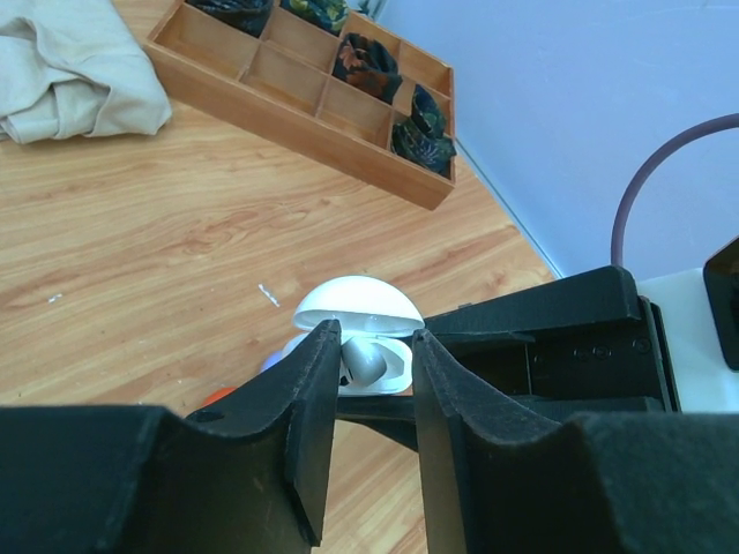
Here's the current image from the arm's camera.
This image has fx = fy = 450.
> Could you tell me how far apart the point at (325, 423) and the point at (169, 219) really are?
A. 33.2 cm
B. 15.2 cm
A. 33.2 cm
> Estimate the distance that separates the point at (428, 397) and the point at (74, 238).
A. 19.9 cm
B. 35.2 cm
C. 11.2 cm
B. 35.2 cm
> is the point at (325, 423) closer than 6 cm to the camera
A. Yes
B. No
B. No
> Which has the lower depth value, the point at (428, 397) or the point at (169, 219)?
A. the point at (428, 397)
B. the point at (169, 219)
A. the point at (428, 397)
